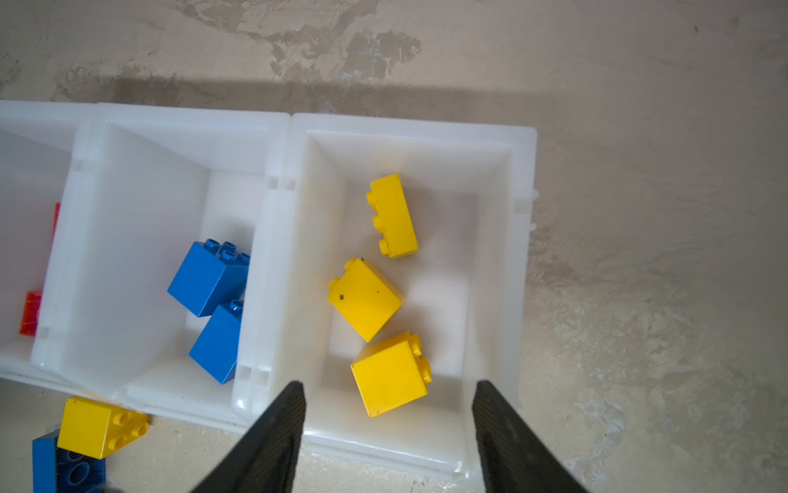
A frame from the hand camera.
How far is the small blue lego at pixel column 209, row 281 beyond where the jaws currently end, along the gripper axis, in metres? Approximately 0.096 metres.
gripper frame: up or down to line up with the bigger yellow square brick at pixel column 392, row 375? Down.
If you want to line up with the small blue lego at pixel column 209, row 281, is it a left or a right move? Left.
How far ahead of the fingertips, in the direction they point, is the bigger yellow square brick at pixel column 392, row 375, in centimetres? Approximately 5.5 centimetres.
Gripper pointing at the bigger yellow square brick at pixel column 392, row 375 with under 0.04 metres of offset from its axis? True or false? False.
